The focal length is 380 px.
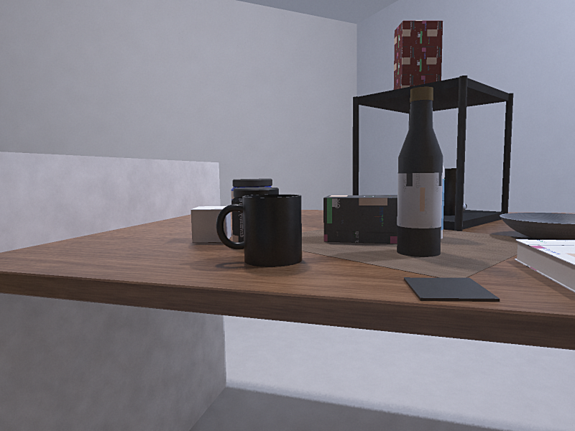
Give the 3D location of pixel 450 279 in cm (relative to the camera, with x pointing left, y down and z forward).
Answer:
(-17.3, 6.8, 40.9)

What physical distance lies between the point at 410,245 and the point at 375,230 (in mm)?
105

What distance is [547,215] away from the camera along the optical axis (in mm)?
733

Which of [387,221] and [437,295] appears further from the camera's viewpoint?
[387,221]

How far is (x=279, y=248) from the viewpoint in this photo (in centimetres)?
48.8

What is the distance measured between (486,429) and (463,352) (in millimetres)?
520

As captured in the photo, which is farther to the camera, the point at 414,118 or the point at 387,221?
the point at 387,221

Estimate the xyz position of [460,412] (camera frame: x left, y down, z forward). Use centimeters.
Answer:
(-55.8, 63.7, 124.1)

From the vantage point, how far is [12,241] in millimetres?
633

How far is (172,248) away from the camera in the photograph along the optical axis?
0.622m

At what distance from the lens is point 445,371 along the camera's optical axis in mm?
1496

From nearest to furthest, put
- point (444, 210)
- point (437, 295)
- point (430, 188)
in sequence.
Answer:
point (437, 295), point (430, 188), point (444, 210)

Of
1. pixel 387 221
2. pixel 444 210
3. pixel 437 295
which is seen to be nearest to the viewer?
pixel 437 295

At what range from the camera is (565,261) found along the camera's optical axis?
38.9cm

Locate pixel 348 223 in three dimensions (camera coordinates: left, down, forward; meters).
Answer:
(-0.103, 0.014, 0.645)

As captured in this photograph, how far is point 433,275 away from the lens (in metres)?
0.435

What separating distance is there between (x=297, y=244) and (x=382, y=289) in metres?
0.145

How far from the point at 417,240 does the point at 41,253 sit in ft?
1.858

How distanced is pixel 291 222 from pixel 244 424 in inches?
38.12

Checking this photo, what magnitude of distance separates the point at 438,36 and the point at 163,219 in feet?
2.635

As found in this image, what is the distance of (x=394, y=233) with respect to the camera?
627 mm

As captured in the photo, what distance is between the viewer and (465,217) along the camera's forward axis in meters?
0.834

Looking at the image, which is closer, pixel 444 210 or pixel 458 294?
pixel 458 294
